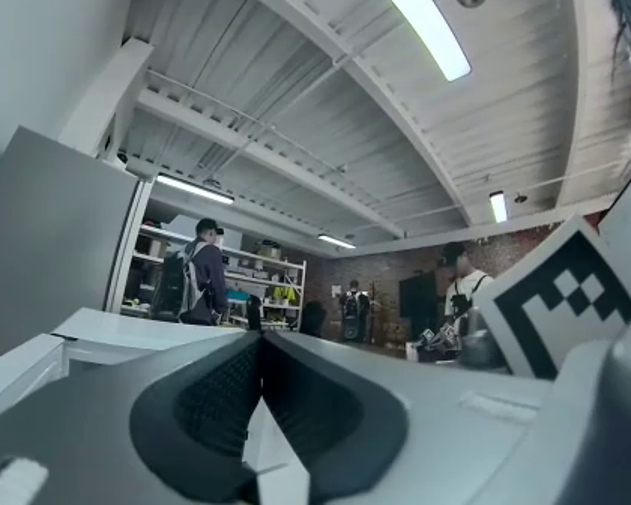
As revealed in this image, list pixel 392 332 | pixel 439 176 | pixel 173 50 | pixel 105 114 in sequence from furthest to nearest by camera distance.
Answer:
pixel 392 332
pixel 439 176
pixel 173 50
pixel 105 114

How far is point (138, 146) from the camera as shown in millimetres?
2301

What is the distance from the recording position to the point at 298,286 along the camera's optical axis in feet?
14.006

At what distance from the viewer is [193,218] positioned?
148.55 inches

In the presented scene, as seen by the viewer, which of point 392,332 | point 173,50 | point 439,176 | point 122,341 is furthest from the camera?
point 392,332

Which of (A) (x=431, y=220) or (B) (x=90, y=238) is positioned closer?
(B) (x=90, y=238)

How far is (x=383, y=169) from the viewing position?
2.895m

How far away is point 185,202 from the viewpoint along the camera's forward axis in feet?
11.163

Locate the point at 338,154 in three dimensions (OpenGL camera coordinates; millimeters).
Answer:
(313, 1195, -2644)

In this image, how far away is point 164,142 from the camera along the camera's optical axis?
2292 millimetres

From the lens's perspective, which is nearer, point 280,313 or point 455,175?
point 455,175

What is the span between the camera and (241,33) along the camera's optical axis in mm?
1178

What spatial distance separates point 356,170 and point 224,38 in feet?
7.228

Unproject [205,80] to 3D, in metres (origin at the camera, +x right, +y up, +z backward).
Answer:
(-0.949, 1.564, -1.543)

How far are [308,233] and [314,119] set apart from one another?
2.488 metres

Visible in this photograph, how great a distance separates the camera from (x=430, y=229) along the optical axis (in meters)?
4.607

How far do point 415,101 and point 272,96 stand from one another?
1.334m

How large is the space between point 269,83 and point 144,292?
281.0 centimetres

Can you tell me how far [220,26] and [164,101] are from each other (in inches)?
38.74

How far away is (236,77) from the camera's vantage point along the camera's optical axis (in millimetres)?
1564

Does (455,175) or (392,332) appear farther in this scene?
(392,332)

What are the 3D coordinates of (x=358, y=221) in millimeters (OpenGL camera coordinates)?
(821, 575, -4323)

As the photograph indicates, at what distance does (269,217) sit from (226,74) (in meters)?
2.729
